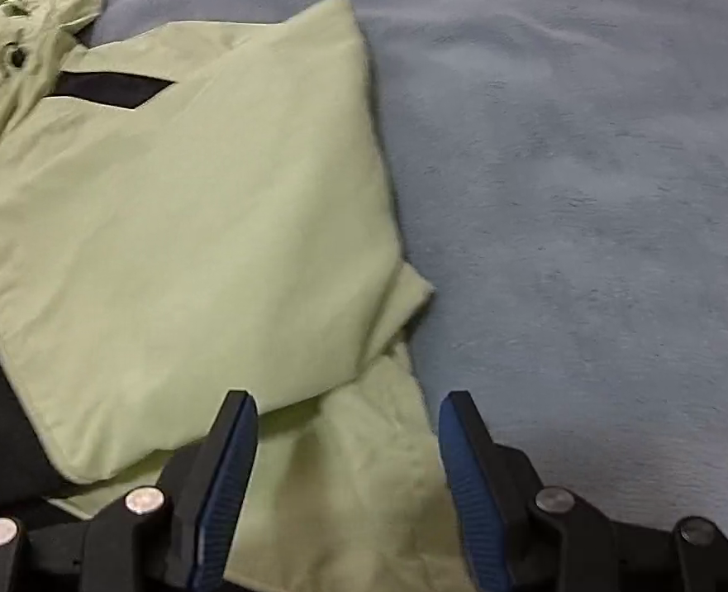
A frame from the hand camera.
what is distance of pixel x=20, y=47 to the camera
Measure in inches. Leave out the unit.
12.5

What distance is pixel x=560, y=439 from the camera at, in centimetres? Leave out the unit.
13.9

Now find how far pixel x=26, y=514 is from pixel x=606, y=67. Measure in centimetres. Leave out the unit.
32.4

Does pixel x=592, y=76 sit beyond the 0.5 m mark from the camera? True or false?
false

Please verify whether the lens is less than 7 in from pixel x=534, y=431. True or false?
true

